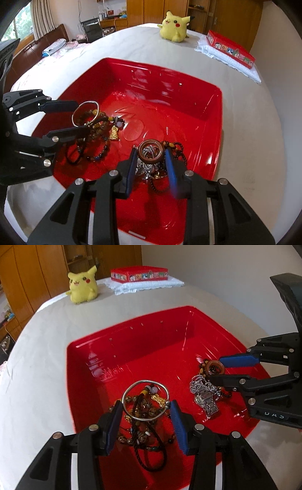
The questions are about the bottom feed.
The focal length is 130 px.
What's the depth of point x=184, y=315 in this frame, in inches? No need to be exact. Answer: Close to 9 in.
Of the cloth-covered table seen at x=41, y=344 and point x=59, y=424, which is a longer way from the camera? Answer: That's the cloth-covered table seen at x=41, y=344.
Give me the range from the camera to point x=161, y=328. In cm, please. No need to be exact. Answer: Roughly 24 cm from the viewpoint.
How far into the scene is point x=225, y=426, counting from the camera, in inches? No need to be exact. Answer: 6 in or so.
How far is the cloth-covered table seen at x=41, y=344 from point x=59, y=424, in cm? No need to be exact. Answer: Approximately 28 cm.
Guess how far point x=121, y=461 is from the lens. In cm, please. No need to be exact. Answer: About 13 cm.
